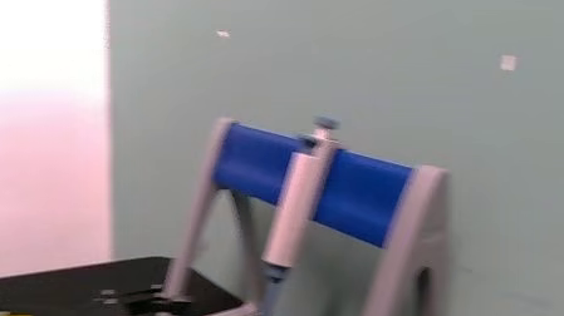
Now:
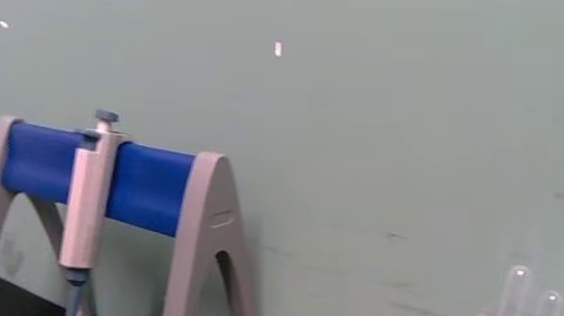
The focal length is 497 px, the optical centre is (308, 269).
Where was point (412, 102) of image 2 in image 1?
out of view
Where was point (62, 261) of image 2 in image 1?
[264, 257]
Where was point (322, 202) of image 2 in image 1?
[535, 227]
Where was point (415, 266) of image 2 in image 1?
out of view
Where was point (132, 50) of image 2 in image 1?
[346, 61]
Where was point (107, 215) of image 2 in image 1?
[315, 218]
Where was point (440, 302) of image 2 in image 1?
out of view
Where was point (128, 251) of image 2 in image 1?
[311, 253]
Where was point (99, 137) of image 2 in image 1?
[318, 143]
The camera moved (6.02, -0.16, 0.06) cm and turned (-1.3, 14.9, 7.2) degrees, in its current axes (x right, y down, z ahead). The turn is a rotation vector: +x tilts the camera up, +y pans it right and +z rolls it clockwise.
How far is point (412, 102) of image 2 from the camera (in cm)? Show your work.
In image 1: out of view, so can't triangulate
Estimated depth ≈ 38.6 cm
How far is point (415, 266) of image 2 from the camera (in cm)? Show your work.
In image 1: out of view, so can't triangulate
Estimated depth ≈ 41.9 cm
